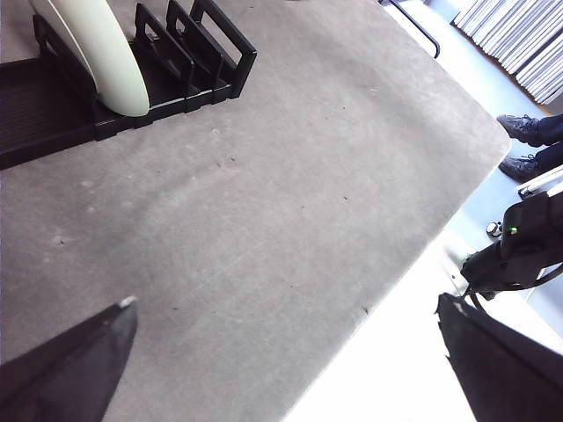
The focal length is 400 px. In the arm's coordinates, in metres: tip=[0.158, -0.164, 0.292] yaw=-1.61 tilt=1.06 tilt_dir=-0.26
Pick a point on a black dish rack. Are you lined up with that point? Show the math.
Black dish rack: pixel (51, 110)
Spot straight below the gripper: below the picture
Gap right in the picture ≈ -0.181 m
Gap up in the picture ≈ 0.299 m
Picture right, in the arm's axes = (cos(yaw), sin(yaw)) = (cos(-1.61), sin(-1.61)) = (-0.039, -0.999)
Picture up, in the arm's axes = (-sin(yaw), cos(yaw)) = (0.999, -0.039)
Move = gap right × picture right + gap up × picture up = -0.181 × (-0.039, -0.999) + 0.299 × (0.999, -0.039) = (0.306, 0.169) m
Goal = tip + move = (0.158, -0.164) + (0.306, 0.169) = (0.464, 0.005) m
Length of the move = √(0.306² + 0.169²) = 0.350 m
Lined up (within 0.02 m)? 0.350 ≥ 0.02, so no
